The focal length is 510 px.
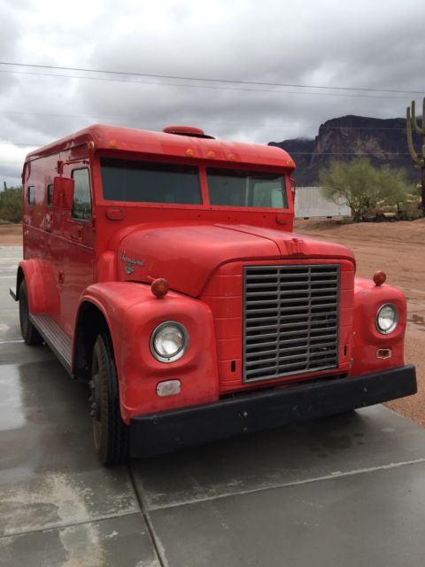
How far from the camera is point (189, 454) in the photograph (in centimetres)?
361

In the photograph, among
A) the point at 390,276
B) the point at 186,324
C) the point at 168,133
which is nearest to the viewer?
the point at 186,324

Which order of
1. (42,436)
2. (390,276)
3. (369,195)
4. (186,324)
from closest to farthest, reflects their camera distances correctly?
(186,324) < (42,436) < (390,276) < (369,195)

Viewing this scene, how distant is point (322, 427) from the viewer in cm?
409

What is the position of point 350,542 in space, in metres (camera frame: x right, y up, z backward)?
(0.71, -1.34, -2.62)

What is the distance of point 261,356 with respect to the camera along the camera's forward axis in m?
3.22

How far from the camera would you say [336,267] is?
11.2ft

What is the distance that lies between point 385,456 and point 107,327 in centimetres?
214

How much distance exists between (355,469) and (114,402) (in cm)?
166

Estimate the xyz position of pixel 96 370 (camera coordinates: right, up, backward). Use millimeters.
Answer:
(-819, -618, -3584)

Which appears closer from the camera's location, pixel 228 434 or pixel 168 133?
pixel 228 434

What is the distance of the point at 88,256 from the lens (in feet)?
13.9

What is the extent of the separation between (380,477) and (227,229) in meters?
2.00

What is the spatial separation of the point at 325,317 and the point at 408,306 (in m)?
6.16

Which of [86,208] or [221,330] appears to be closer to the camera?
[221,330]

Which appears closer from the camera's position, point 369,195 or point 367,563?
point 367,563

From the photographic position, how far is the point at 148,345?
2836 millimetres

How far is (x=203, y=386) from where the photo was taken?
2.99m

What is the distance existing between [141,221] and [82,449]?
1.82 m

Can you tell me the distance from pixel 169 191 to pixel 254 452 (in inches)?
86.0

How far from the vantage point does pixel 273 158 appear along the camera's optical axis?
473 cm

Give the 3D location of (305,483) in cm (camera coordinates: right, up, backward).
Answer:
(59, -127, -321)

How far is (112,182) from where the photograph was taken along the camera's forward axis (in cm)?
409
